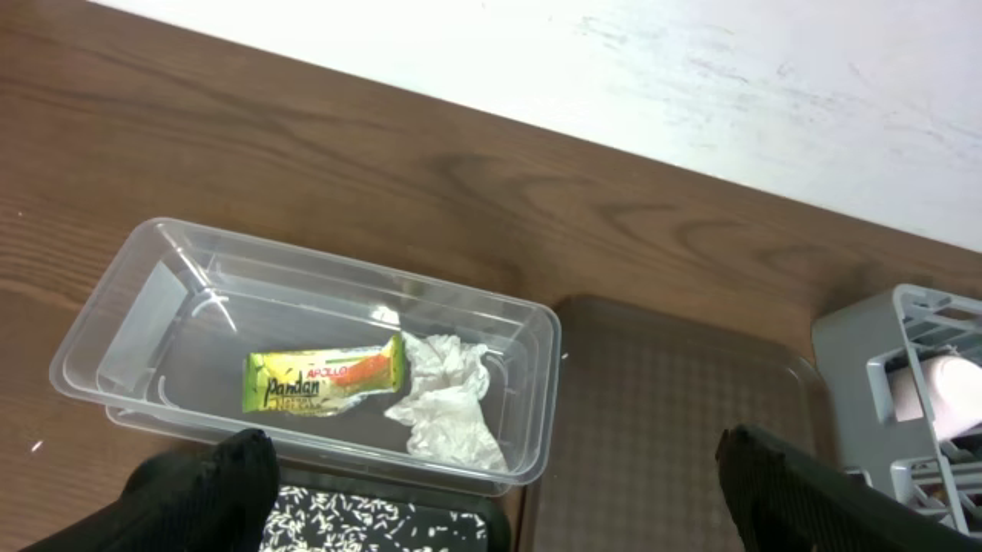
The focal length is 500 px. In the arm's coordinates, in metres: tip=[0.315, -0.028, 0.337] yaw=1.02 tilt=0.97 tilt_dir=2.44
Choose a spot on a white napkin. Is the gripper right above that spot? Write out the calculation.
White napkin: pixel (451, 437)
Where the gripper would land: (395, 523)
Gap right in the image ≈ 0.037 m
Gap up in the image ≈ 0.062 m
Image right, in the arm's axes = (cos(yaw), sin(yaw)) = (cos(1.02), sin(1.02)) = (0.523, 0.852)
Image up, in the arm's axes = (-sin(yaw), cos(yaw)) = (-0.852, 0.523)
Move = gap right × image right + gap up × image up = 0.037 × (0.523, 0.852) + 0.062 × (-0.852, 0.523) = (-0.033, 0.064) m
Goal = tip + move = (0.315, -0.028) + (-0.033, 0.064) = (0.282, 0.036) m
Distance to move = √((-0.033)² + 0.064²) = 0.072 m
Lined up (within 0.02 m)? 0.072 ≥ 0.02, so no
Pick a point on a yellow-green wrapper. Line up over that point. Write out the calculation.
Yellow-green wrapper: pixel (301, 382)
Where the gripper would land: (395, 523)
Gap right in the image ≈ -0.087 m
Gap up in the image ≈ 0.103 m
Image right, in the arm's axes = (cos(yaw), sin(yaw)) = (cos(1.02), sin(1.02)) = (0.523, 0.852)
Image up, in the arm's axes = (-sin(yaw), cos(yaw)) = (-0.852, 0.523)
Move = gap right × image right + gap up × image up = -0.087 × (0.523, 0.852) + 0.103 × (-0.852, 0.523) = (-0.133, -0.020) m
Goal = tip + move = (0.315, -0.028) + (-0.133, -0.020) = (0.182, -0.048) m
Distance to move = √((-0.133)² + (-0.020)²) = 0.134 m
Lined up before moving (within 0.02 m)? 0.134 ≥ 0.02, so no
